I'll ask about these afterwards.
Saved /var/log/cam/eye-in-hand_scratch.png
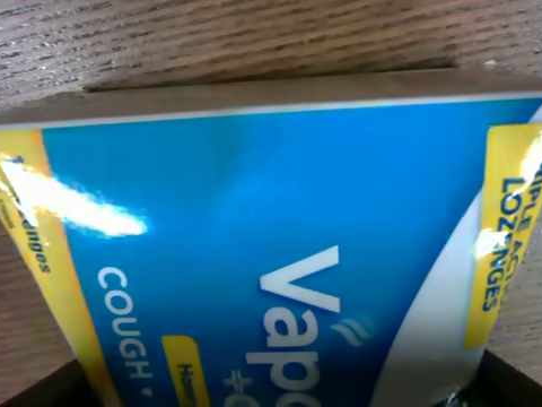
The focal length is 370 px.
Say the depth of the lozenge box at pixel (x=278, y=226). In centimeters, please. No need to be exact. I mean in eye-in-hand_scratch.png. 5
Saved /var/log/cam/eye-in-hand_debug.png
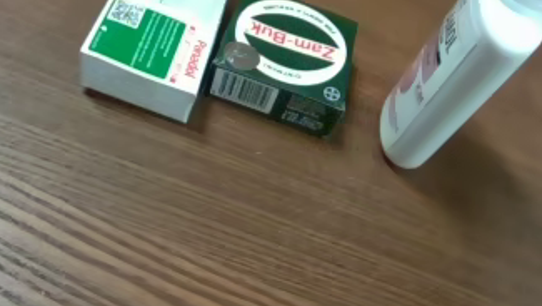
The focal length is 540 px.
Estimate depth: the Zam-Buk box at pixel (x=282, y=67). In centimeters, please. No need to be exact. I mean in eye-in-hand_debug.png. 25
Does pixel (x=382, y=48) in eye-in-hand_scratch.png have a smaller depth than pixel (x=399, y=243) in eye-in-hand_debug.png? Yep
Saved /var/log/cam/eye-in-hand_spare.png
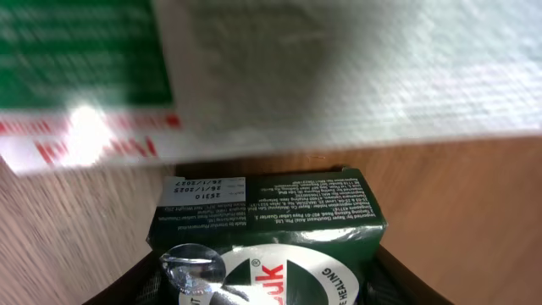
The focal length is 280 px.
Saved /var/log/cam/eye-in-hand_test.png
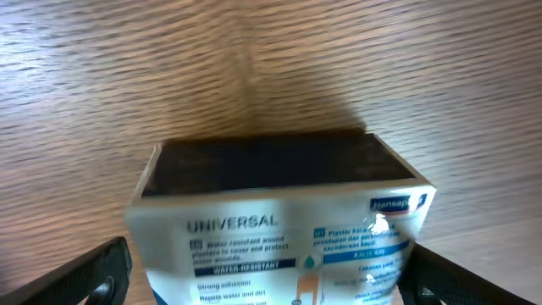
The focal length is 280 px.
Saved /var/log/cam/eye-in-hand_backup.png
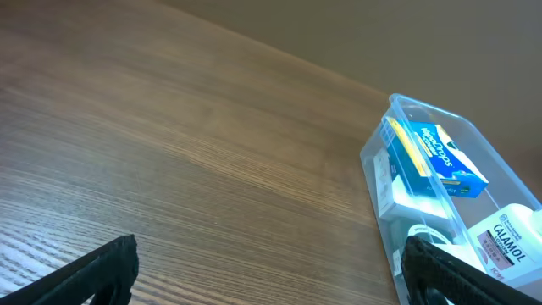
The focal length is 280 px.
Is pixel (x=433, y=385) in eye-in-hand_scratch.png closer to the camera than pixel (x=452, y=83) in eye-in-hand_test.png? Yep
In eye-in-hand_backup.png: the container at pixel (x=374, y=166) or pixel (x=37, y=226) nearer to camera pixel (x=37, y=226)
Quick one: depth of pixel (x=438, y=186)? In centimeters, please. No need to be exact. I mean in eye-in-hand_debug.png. 27
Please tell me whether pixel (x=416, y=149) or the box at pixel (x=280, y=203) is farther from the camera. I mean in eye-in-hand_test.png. pixel (x=416, y=149)
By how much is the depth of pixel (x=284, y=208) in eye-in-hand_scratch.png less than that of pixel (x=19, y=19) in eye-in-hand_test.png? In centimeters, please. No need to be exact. 2
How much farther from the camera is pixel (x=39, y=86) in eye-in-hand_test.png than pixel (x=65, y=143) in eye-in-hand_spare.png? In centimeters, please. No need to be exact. 3
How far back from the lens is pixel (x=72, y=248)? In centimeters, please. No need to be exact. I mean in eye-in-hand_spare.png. 10
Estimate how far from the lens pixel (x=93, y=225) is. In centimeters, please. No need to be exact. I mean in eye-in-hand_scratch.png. 5
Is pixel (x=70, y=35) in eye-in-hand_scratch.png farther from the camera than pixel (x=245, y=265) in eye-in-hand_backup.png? Nope
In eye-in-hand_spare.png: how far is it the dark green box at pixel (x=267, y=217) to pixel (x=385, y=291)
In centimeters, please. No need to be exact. 3
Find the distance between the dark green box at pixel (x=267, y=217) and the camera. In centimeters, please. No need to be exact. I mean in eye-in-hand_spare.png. 7
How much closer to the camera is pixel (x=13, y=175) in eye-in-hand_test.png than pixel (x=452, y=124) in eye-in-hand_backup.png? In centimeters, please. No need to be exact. 28
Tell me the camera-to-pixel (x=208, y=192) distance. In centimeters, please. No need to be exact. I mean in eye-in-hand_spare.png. 7
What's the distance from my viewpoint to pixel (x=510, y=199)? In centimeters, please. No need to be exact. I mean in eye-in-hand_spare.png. 13
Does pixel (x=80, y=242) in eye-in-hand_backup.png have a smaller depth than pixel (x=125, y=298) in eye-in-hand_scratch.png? Nope
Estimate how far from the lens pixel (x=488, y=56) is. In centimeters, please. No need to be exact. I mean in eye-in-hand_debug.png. 20
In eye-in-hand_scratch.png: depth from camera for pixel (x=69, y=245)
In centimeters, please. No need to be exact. 6
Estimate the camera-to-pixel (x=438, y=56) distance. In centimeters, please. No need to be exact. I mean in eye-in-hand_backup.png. 55
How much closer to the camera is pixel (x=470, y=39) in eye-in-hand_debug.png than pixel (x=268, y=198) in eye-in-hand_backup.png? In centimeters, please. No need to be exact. 9
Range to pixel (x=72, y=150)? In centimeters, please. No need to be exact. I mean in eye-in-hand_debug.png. 23
